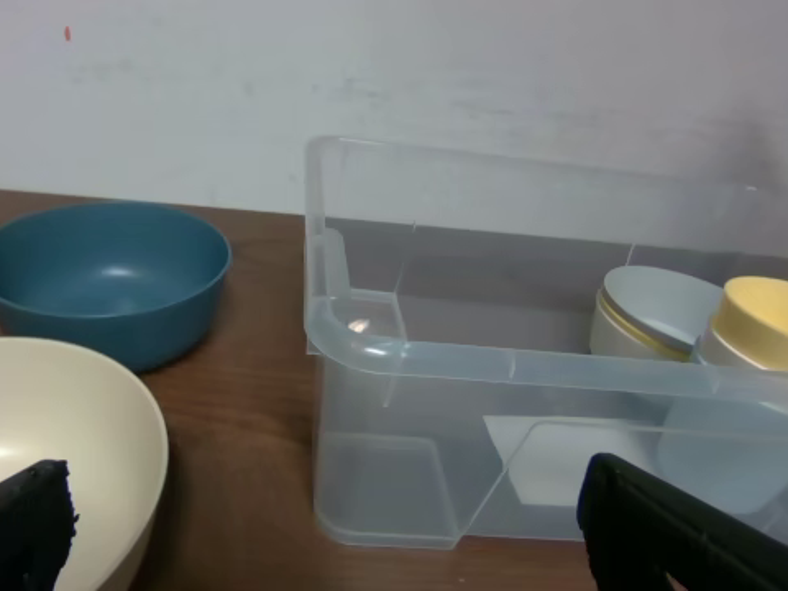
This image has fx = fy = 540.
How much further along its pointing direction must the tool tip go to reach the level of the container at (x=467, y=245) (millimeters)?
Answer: 359 mm
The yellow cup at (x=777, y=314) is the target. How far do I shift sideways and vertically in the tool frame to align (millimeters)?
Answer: right: 234 mm, down: 54 mm
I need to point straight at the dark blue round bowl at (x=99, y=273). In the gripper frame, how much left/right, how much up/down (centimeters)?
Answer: left: 17.8 cm, down: 10.3 cm
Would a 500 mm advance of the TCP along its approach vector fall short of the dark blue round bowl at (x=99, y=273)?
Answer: no
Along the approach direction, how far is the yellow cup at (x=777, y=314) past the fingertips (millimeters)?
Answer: 166 mm
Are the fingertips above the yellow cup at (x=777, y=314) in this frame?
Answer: no
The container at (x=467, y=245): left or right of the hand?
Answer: right
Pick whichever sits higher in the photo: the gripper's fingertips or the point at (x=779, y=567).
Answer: the gripper's fingertips
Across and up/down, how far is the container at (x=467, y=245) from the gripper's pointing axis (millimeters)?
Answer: right: 129 mm, down: 90 mm
